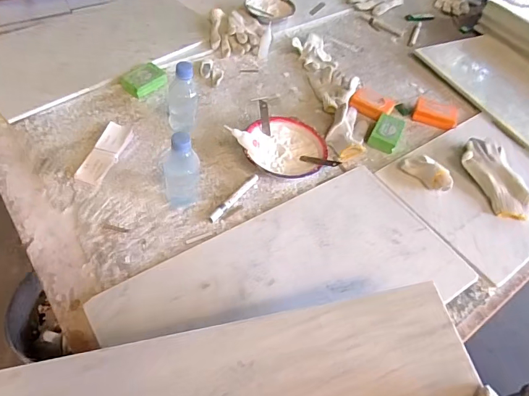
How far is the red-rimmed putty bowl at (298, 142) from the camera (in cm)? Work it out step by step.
Edge pixels: (245, 152), (328, 152)
Real size parallel to the image plane ≈ 17.5 cm
Size in pixels = 328 − 245 = 83 px
Focal length ≈ 400 px
Depth = focal length × real size / size in pixels = 400 × 17.5 / 83 = 84.3 cm
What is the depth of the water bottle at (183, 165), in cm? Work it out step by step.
Edge pixels: (181, 131), (181, 208)
Real size parallel to the image plane ≈ 13.5 cm
Size in pixels = 208 − 131 = 77 px
Depth = focal length × real size / size in pixels = 400 × 13.5 / 77 = 70.1 cm
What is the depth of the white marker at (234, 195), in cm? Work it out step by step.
Edge pixels: (210, 221), (258, 176)
Real size parallel to the image plane ≈ 12.8 cm
Size in pixels = √((258 − 210)² + (221 − 176)²) = 66 px
Depth = focal length × real size / size in pixels = 400 × 12.8 / 66 = 77.6 cm
